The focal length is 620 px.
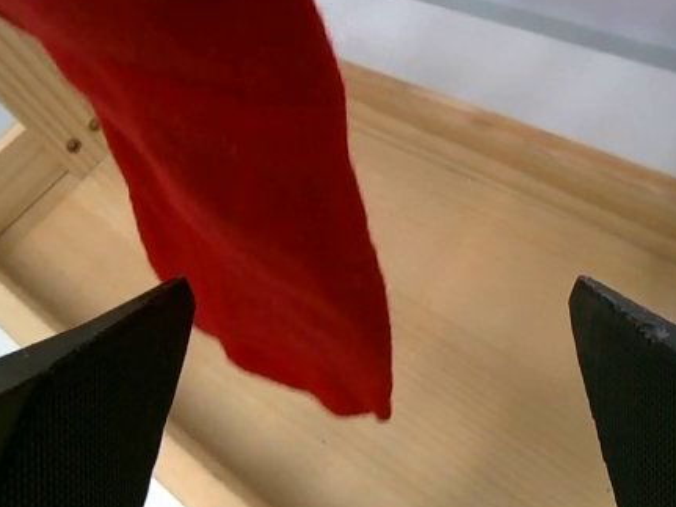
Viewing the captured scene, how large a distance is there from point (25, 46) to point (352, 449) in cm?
30.8

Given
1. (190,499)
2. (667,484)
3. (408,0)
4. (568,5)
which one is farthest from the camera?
(408,0)

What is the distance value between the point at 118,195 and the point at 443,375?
26.2cm

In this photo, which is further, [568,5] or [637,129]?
[568,5]

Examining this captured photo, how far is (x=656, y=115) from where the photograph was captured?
0.349 metres

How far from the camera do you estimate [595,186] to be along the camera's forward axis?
292mm

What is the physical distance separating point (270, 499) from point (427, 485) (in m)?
0.074

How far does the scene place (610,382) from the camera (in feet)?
0.412

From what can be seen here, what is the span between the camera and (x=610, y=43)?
396 millimetres

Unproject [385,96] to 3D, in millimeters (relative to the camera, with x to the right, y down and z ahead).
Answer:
(28, -92, 354)

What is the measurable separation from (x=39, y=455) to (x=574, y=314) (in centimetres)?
12.0

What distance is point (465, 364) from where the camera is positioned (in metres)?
0.303

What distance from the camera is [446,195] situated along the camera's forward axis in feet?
1.170

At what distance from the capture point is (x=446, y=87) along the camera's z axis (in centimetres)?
41.0

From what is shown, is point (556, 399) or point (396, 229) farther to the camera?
point (396, 229)

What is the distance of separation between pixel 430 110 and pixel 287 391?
16.9cm

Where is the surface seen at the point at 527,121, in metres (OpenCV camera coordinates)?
(0.120, -0.083, 0.375)

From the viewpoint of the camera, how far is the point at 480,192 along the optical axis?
0.350m

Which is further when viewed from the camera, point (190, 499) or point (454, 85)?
point (454, 85)

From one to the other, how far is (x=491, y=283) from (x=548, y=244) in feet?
0.123

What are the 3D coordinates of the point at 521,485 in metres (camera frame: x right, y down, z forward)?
(0.080, 0.101, 0.268)

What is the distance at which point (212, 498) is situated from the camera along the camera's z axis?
0.847ft

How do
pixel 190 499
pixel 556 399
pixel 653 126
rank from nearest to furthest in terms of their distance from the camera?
1. pixel 190 499
2. pixel 556 399
3. pixel 653 126
